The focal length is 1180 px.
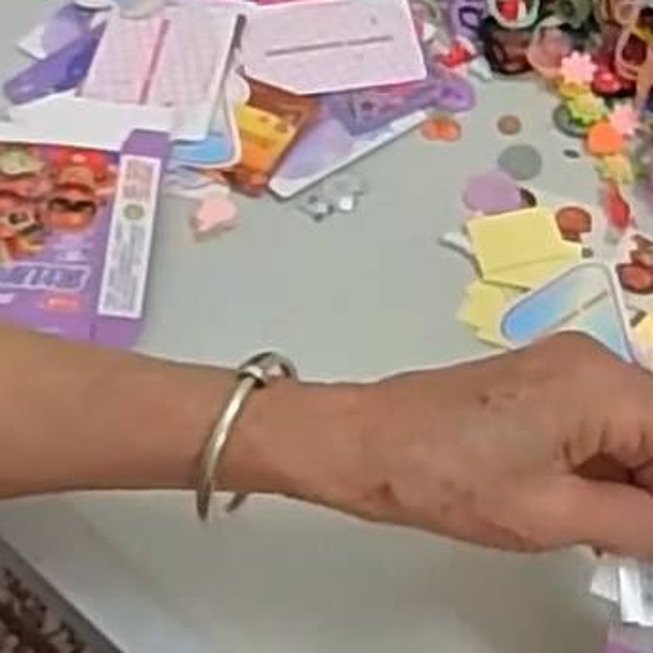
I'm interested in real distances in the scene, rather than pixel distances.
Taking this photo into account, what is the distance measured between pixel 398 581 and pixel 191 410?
14.6 centimetres

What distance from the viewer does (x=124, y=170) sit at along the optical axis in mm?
544

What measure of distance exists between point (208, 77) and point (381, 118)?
0.087 metres

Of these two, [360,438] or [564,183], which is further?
[564,183]

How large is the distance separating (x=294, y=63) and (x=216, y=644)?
0.291 m

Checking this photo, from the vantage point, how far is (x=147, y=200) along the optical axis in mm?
540

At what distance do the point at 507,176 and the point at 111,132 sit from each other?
0.606 ft

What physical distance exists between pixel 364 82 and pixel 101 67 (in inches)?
5.04

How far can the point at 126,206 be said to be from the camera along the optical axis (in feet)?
1.753

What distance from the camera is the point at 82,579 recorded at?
17.88 inches

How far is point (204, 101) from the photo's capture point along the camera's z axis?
576 millimetres

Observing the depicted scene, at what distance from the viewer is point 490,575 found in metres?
0.456

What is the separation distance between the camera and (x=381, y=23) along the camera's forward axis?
60.5cm

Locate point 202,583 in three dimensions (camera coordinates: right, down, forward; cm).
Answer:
(-4.6, 9.7, 45.4)

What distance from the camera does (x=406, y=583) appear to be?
45.1cm

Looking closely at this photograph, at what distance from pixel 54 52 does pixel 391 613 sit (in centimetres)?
32.9

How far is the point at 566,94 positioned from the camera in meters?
0.583

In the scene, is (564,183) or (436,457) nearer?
(436,457)

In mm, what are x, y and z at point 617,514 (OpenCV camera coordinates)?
(87, 56, 344)

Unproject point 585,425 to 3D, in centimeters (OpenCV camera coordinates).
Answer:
(7.3, 2.8, 32.4)
